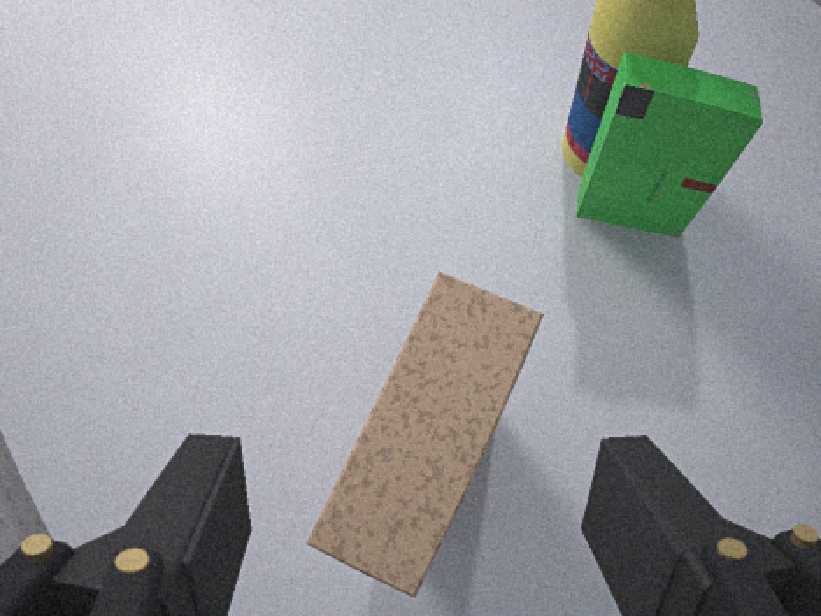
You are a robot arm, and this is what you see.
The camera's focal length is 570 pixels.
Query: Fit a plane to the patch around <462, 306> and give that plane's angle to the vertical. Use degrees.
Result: roughly 90°
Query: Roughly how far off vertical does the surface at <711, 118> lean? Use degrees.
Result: roughly 0°
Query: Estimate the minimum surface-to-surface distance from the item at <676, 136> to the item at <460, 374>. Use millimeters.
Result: roughly 119 millimeters
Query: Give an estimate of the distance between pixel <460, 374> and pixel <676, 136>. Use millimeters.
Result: roughly 168 millimeters
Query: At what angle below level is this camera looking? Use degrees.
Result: roughly 71°
